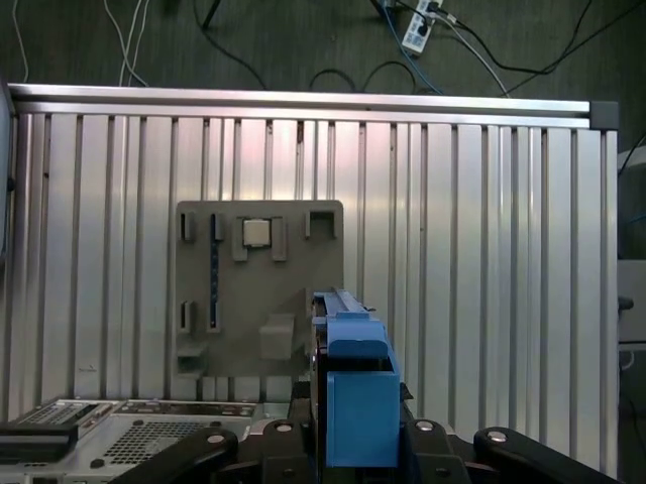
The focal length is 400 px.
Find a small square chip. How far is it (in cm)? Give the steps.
Pixel: (253, 231)
Opposite edges: (256, 219), (256, 247)
Apparent size = 247 - 219 = 28 px
Physical size: about 3.4 cm
Depth = focal length * physical size / apparent size = 400 * 3.4 / 28 = 48.6 cm
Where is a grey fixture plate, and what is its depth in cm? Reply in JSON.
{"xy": [292, 262], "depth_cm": 49.8}
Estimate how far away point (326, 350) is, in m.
0.119
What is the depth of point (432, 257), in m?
0.513
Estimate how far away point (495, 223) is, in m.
0.516
